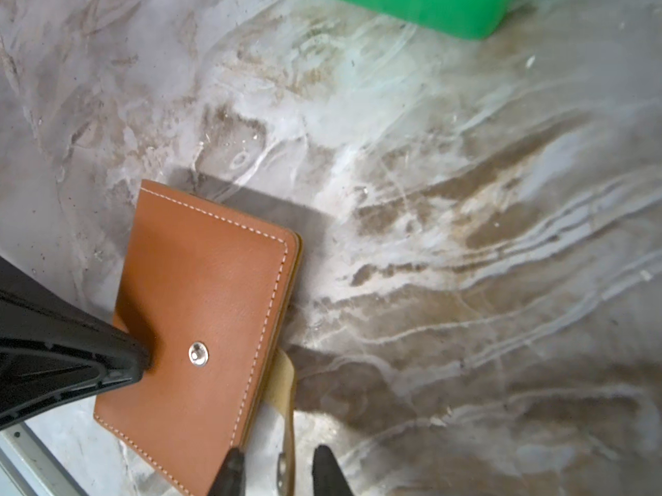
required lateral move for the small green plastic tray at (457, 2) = Right.
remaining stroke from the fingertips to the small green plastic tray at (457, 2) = 4.4 cm.
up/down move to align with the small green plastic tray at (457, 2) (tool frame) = 10.5 cm up.
